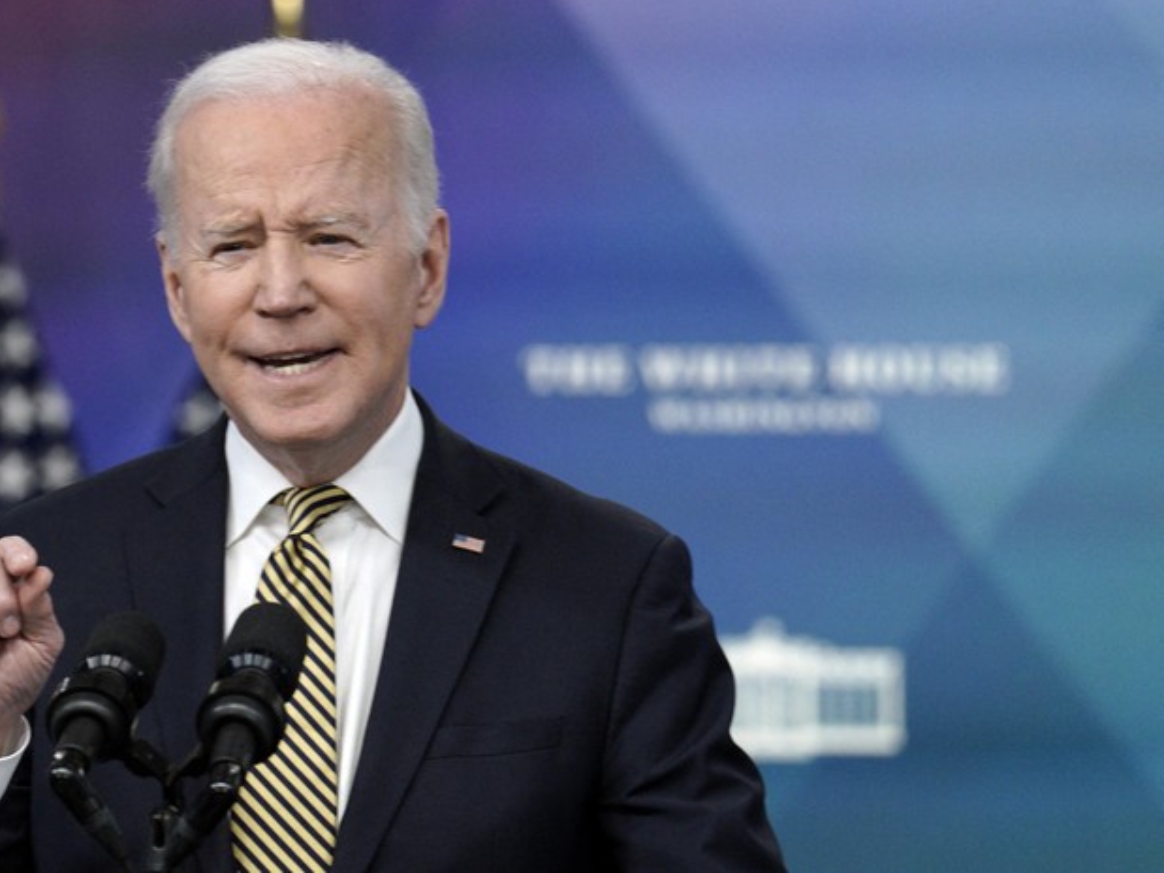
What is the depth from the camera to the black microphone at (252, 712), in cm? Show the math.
Edge pixels: (285, 605), (218, 783)
Actual span across the view ~ 10.3 cm
Span in pixels = sqrt((285 - 218)**2 + (783 - 605)**2) = 190 px
Focal length ~ 9660 px
Distance = focal length * actual span / span in pixels = 9660 * 10.3 / 190 = 523.7 cm
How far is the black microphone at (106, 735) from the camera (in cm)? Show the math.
Edge pixels: (128, 612), (124, 872)
Actual span across the view ~ 14.0 cm
Span in pixels = sqrt((128 - 124)**2 + (872 - 612)**2) = 260 px
Distance = focal length * actual span / span in pixels = 9660 * 14.0 / 260 = 520.2 cm
